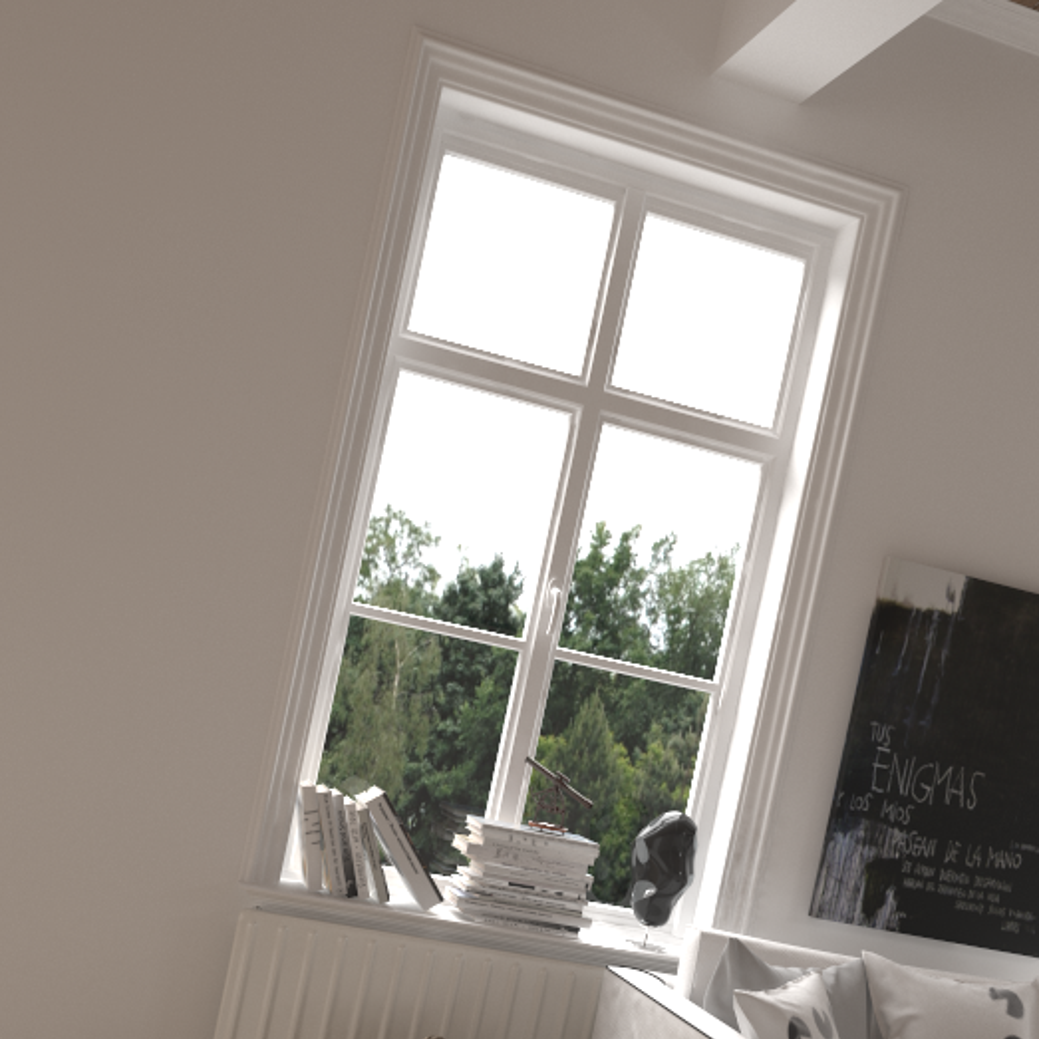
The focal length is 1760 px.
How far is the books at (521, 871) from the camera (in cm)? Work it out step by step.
Edge pixels: (465, 867), (592, 879)
Real size ≈ 30.5 cm
Size in pixels = sqrt((592 - 465)^2 + (879 - 867)^2) = 128 px
Distance from the camera = focal length * real size / size in pixels = 1760 * 30.5 / 128 = 419.4 cm
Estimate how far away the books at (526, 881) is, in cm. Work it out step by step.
Edge pixels: (463, 871), (589, 885)
Real size ≈ 30.3 cm
Size in pixels = sqrt((589 - 463)^2 + (885 - 871)^2) = 127 px
Distance from the camera = focal length * real size / size in pixels = 1760 * 30.3 / 127 = 419.9 cm
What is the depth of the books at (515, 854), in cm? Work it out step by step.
Edge pixels: (451, 843), (593, 859)
Real size ≈ 34.2 cm
Size in pixels = sqrt((593 - 451)^2 + (859 - 843)^2) = 143 px
Distance from the camera = focal length * real size / size in pixels = 1760 * 34.2 / 143 = 420.9 cm
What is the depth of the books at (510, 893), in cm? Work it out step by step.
Edge pixels: (449, 889), (587, 897)
Real size ≈ 33.2 cm
Size in pixels = sqrt((587 - 449)^2 + (897 - 889)^2) = 138 px
Distance from the camera = focal length * real size / size in pixels = 1760 * 33.2 / 138 = 423.4 cm
